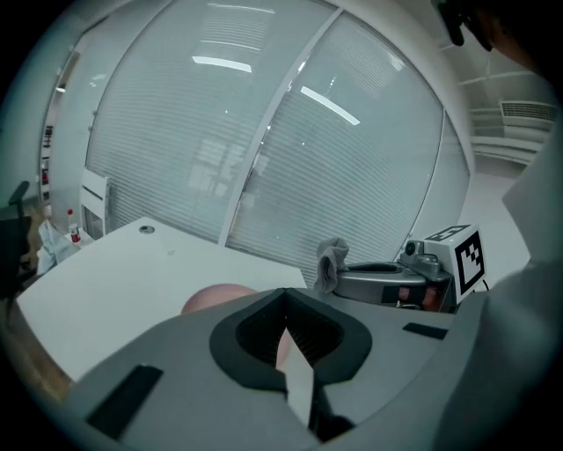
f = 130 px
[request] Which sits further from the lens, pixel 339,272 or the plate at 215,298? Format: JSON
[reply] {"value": "plate at 215,298"}
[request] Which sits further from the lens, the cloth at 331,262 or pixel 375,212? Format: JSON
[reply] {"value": "pixel 375,212"}
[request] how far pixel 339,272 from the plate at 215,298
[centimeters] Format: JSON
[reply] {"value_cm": 31.5}
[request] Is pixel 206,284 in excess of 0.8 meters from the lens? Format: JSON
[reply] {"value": false}
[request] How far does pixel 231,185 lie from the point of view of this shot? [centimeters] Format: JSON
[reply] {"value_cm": 48.7}
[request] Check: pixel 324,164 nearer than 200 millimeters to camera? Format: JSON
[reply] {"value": false}
